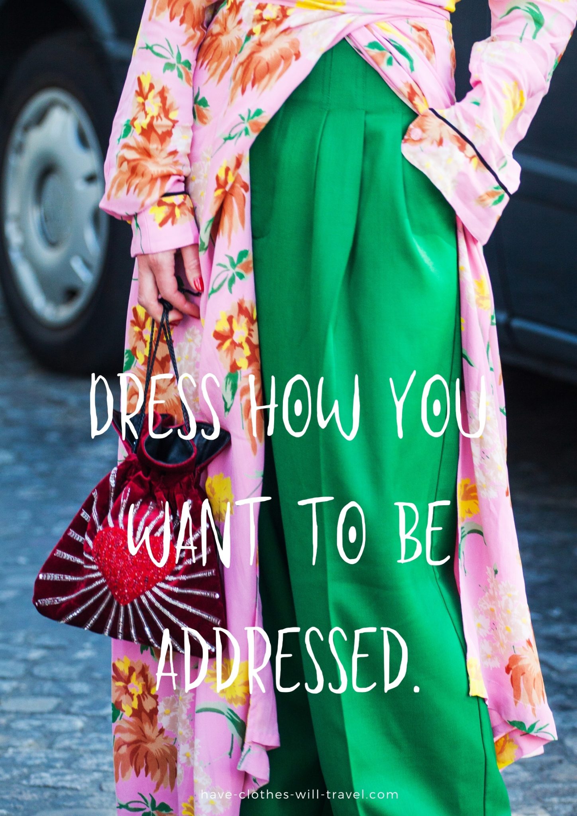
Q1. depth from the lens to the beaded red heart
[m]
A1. Roughly 1.98 meters

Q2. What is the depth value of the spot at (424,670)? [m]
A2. Roughly 1.99 meters

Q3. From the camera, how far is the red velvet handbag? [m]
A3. Roughly 2.00 meters

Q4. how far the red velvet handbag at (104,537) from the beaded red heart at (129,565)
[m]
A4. Roughly 0.05 meters

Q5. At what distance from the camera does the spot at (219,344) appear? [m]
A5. Roughly 2.01 meters

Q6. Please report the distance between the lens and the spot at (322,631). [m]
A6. Roughly 1.99 meters

